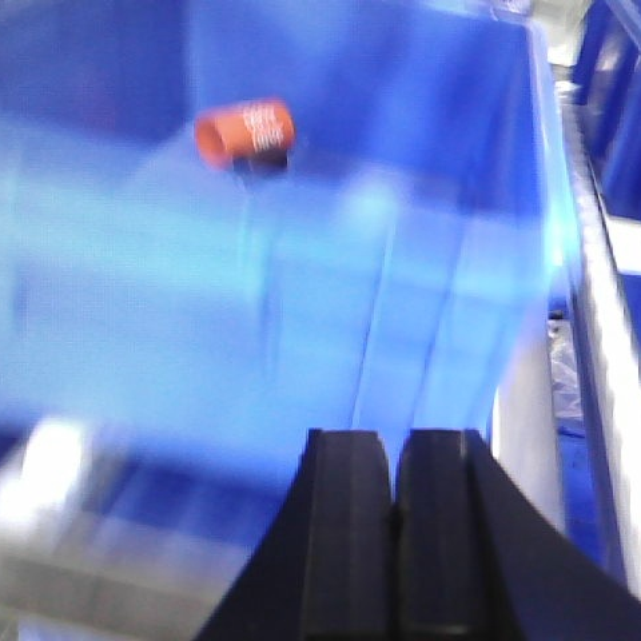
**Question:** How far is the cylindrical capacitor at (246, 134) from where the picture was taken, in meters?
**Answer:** The cylindrical capacitor at (246, 134) sits about 0.579 m away.

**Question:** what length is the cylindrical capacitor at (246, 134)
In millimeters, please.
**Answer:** I make the cylindrical capacitor at (246, 134) about 88 mm.

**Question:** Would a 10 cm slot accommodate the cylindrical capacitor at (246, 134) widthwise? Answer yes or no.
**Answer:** Yes

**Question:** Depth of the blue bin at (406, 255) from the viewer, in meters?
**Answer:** 0.246 m.

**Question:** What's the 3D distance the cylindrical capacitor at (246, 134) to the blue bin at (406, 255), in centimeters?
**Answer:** Roughly 38.2 cm.

